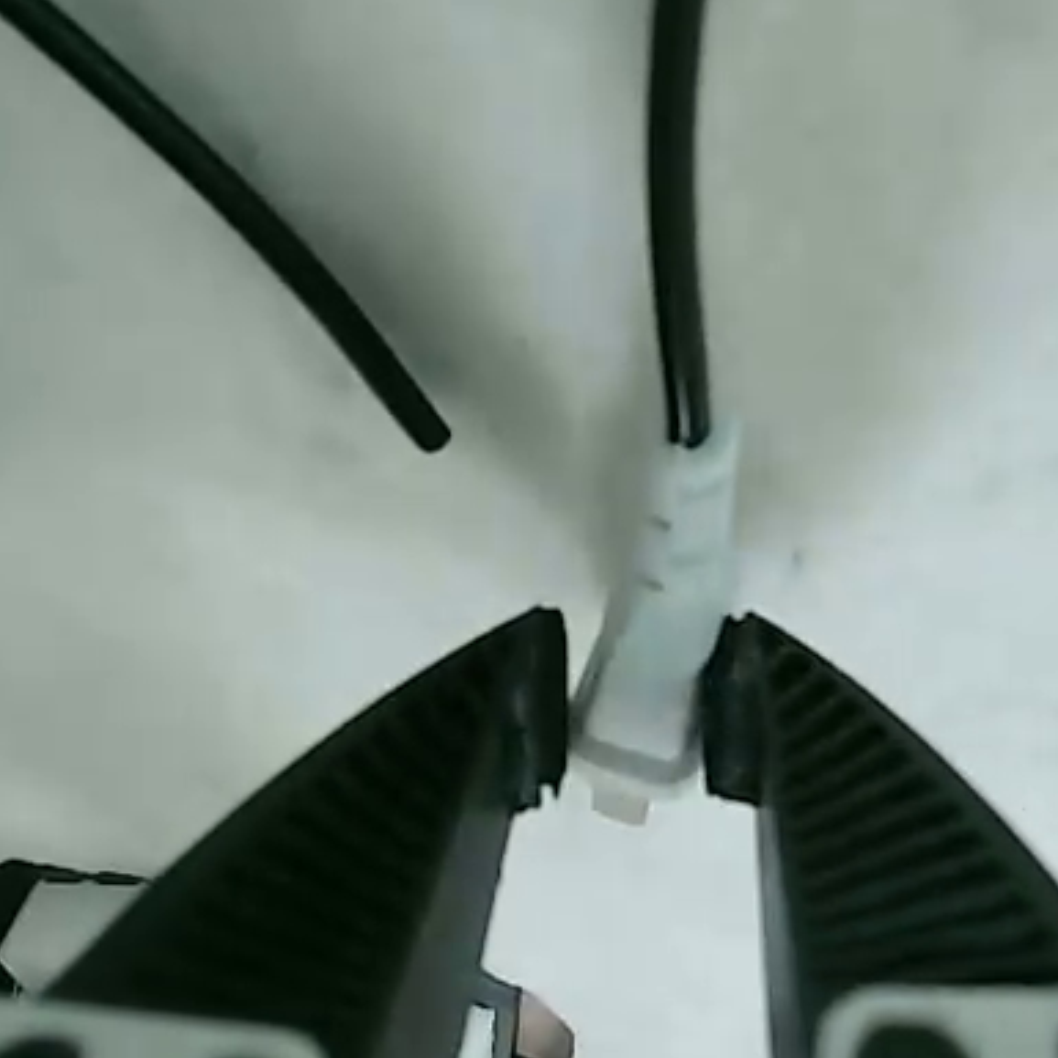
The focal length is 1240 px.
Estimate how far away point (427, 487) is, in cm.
13.2
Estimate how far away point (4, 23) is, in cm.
9.9
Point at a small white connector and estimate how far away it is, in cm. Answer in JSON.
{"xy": [636, 724], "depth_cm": 12.5}
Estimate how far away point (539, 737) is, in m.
0.123
